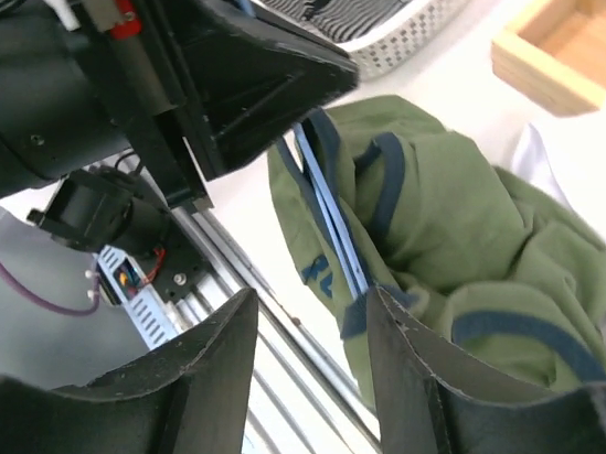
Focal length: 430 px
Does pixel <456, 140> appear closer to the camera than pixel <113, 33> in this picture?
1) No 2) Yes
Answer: 1) No
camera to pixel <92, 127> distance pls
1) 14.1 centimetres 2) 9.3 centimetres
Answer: 1) 14.1 centimetres
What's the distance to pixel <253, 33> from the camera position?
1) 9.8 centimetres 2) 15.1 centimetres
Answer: 2) 15.1 centimetres
